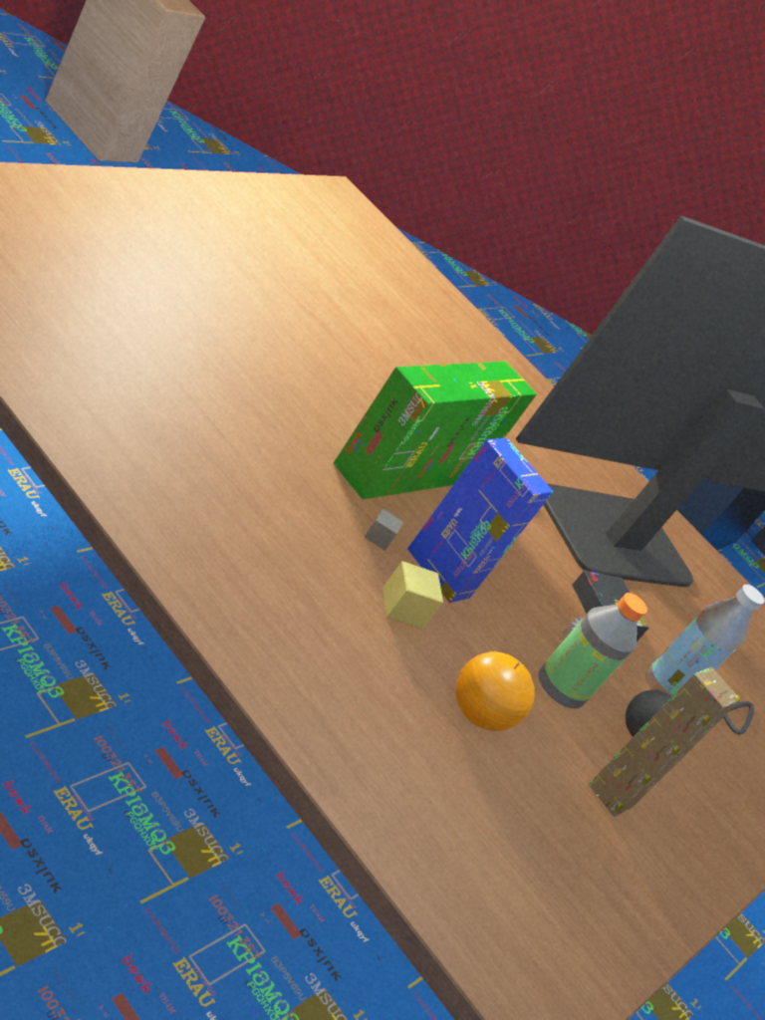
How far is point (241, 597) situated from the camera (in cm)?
140.5

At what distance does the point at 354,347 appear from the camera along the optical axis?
1.918 meters

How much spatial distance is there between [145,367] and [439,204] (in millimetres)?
2785

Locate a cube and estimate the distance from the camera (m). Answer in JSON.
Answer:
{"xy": [412, 595], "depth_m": 1.484}

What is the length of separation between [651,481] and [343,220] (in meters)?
0.726

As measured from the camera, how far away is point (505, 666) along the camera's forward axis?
1415 millimetres

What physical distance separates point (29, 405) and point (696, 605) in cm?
95.0

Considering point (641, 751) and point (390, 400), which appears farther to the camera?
point (390, 400)

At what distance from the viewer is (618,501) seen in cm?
196.1

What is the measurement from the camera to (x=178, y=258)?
1.849 m

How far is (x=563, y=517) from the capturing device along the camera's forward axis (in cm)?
184.6

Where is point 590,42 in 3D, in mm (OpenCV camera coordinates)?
(603, -1358, 3931)

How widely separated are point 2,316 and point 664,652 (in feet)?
2.902

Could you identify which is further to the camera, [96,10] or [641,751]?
[96,10]

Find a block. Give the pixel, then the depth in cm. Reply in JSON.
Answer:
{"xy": [383, 530], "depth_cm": 158.1}

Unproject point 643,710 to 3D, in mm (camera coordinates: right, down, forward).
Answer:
(297, 228, 1539)

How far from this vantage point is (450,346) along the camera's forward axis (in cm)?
207.6

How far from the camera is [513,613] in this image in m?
1.636
